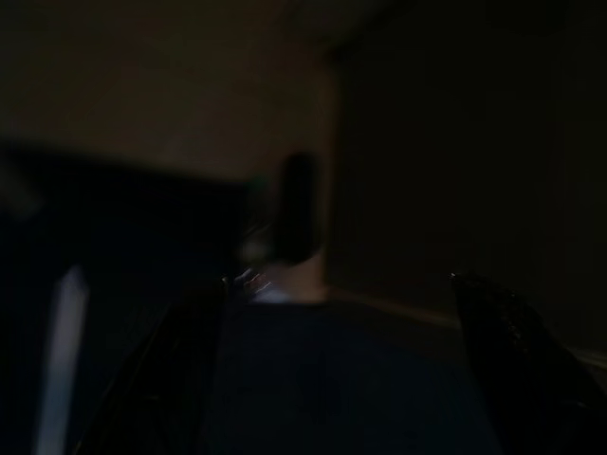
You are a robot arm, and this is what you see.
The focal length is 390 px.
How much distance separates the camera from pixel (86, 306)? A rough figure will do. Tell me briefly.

The distance from the camera to pixel (86, 306) is 58 centimetres.

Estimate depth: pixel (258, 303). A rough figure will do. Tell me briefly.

In this image, the depth of pixel (258, 303) is roughly 69 centimetres.

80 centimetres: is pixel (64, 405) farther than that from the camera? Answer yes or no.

No

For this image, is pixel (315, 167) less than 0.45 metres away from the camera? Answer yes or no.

No

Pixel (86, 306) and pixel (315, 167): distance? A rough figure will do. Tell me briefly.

The 3D distance between pixel (86, 306) and pixel (315, 167) comes to 46 centimetres.

